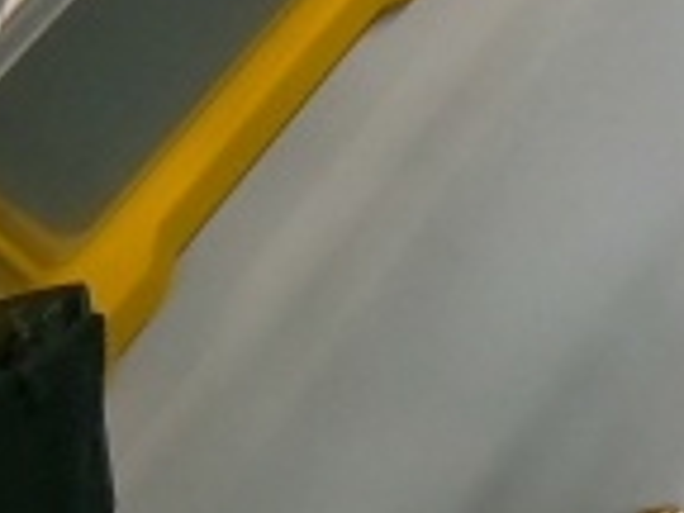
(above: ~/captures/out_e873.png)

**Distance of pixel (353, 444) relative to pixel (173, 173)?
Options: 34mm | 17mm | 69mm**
69mm

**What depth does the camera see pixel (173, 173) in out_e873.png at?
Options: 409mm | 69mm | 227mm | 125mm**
227mm

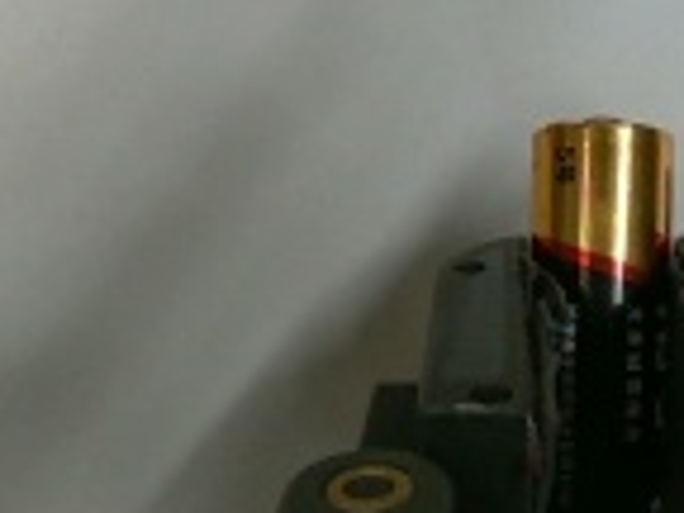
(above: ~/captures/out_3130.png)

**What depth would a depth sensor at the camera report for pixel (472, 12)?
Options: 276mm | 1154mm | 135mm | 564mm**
135mm

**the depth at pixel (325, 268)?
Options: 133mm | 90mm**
133mm

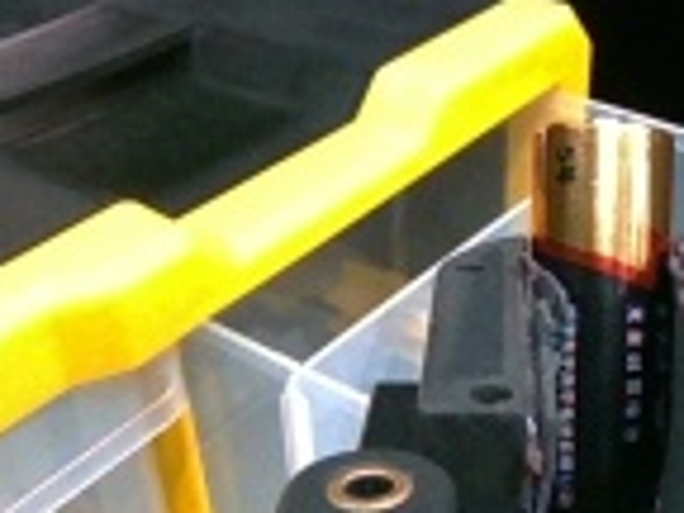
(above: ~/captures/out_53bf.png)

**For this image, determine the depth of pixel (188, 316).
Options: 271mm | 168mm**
168mm

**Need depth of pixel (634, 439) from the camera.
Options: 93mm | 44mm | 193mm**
93mm

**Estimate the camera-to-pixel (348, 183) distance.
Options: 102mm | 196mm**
196mm

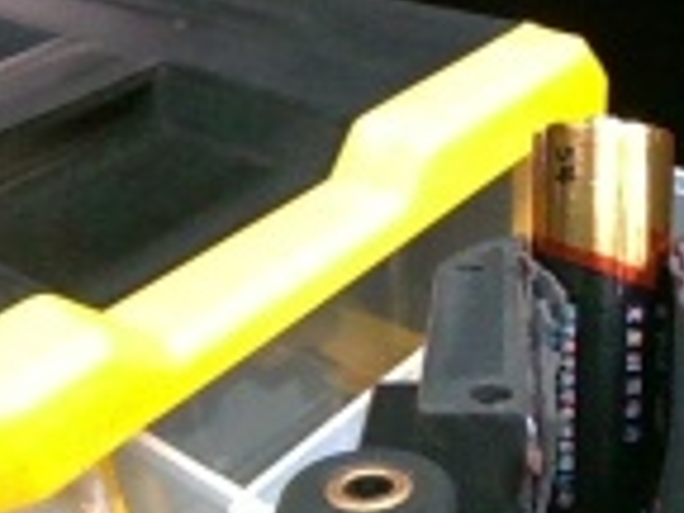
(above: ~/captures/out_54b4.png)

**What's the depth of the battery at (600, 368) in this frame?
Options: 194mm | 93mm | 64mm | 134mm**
93mm

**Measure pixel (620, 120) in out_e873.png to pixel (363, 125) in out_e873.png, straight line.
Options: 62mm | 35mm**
62mm

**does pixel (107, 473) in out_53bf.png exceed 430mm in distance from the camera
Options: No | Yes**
No

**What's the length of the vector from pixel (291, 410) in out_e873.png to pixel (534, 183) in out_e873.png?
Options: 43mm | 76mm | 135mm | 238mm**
76mm

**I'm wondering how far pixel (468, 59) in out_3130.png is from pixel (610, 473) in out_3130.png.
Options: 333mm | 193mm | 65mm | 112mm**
65mm

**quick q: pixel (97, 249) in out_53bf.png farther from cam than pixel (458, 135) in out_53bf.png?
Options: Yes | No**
No

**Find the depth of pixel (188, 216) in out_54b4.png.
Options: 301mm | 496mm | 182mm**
182mm

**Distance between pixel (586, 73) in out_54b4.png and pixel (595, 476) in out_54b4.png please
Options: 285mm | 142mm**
142mm

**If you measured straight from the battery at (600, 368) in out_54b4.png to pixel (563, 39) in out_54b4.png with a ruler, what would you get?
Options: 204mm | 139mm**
139mm

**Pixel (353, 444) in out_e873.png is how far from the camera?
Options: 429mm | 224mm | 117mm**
224mm

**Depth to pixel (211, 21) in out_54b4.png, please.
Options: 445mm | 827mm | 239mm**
239mm

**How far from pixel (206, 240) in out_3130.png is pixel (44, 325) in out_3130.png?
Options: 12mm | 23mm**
23mm

